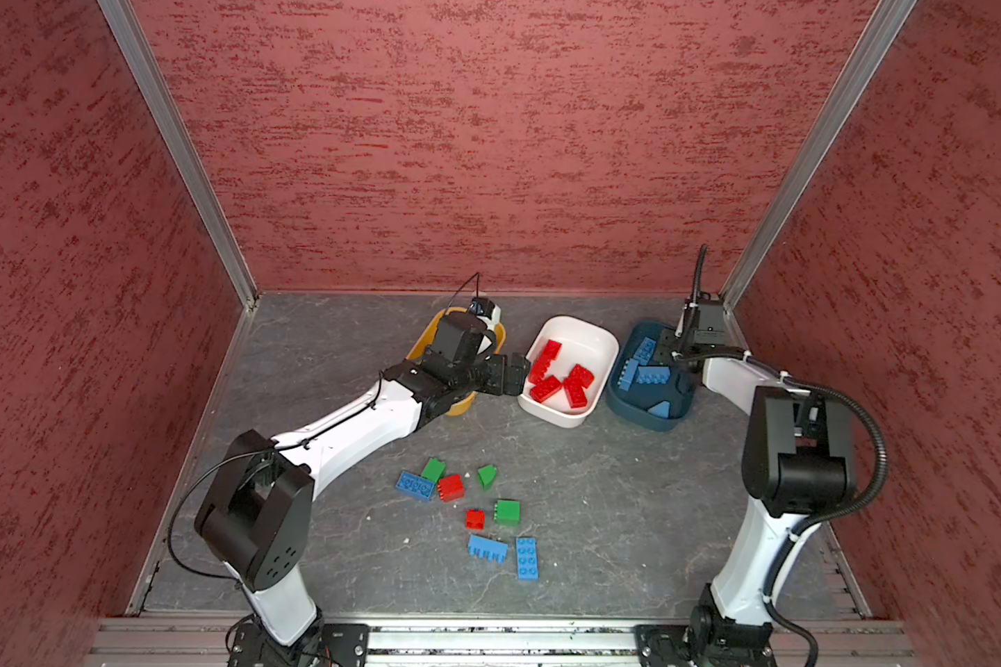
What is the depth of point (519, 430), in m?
1.01
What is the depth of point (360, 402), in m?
0.58
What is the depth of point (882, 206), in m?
0.81
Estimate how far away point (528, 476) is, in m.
0.94
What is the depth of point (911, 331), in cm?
76.3
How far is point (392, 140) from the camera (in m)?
0.95
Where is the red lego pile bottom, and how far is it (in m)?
(451, 488), 0.918 m
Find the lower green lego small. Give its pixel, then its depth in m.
(487, 476), 0.916 m
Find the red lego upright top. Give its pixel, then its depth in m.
(580, 379), 1.060 m
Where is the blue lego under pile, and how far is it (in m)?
(420, 489), 0.910 m
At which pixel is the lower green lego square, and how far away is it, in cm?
(506, 512), 87.7 cm
